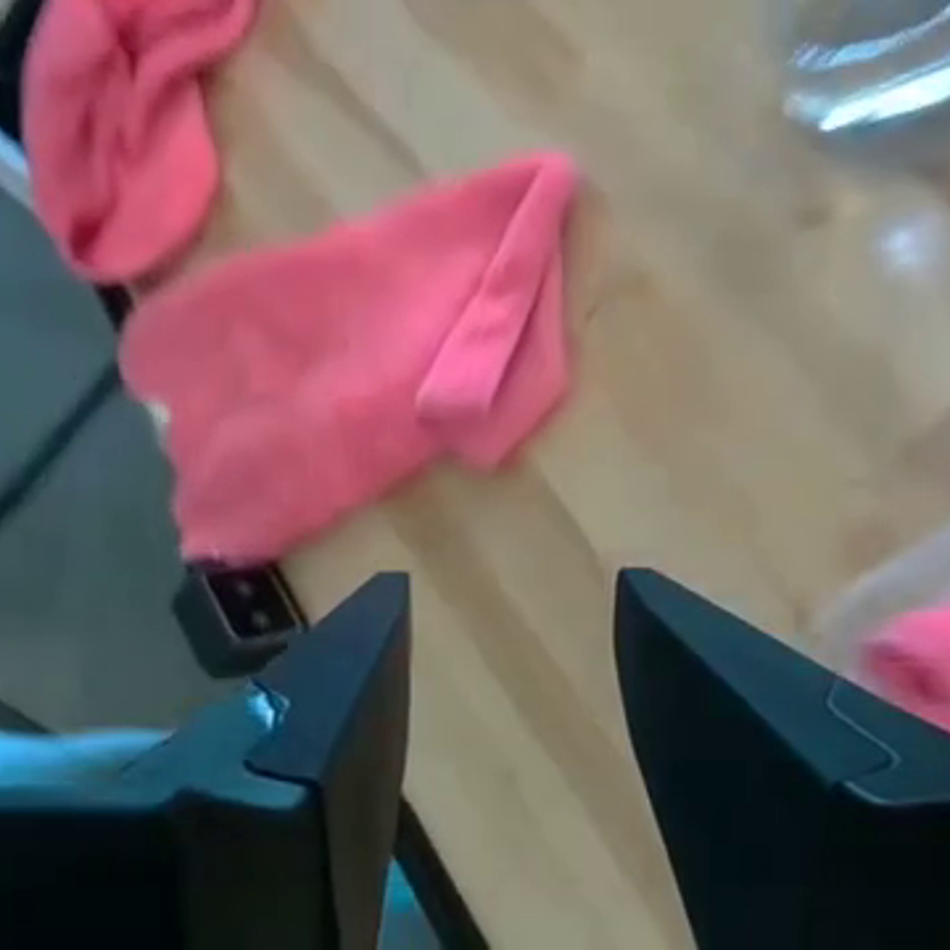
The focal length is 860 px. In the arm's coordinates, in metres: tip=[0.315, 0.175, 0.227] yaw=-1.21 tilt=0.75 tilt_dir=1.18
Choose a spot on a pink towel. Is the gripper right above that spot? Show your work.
Pink towel: at (354, 354)
Going straight down, the gripper lands at: (861, 594)
Error right in the picture ≈ -0.206 m
Error up in the picture ≈ 0.110 m
Picture right, in the arm's axes = (cos(yaw), sin(yaw)) = (cos(-1.21), sin(-1.21)) = (0.353, -0.936)
Picture up, in the arm's axes = (-sin(yaw), cos(yaw)) = (0.936, 0.353)
Move = error right × picture right + error up × picture up = -0.206 × (0.353, -0.936) + 0.110 × (0.936, 0.353) = (0.030, 0.232) m
Goal = tip + move = (0.315, 0.175) + (0.030, 0.232) = (0.345, 0.407) m
Distance to move = √(0.030² + 0.232²) = 0.234 m
Lined up (within 0.02 m)? 0.234 ≥ 0.02, so no
